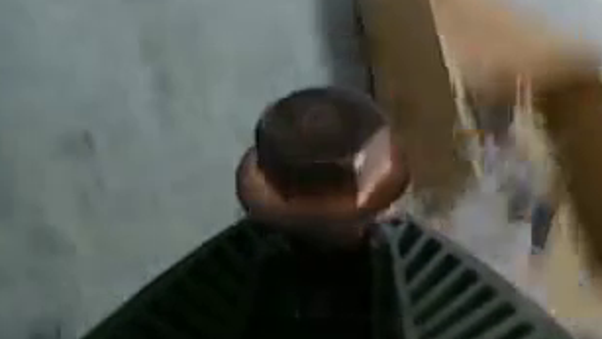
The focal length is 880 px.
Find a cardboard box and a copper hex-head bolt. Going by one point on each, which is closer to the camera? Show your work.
Cardboard box: at (422, 10), depth ≈ 38.1 cm
Copper hex-head bolt: at (322, 171), depth ≈ 11.5 cm
Comparison: 11.5 < 38.1
Closer: copper hex-head bolt
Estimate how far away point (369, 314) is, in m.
0.124
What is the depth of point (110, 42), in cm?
27.0
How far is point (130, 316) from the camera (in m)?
0.107
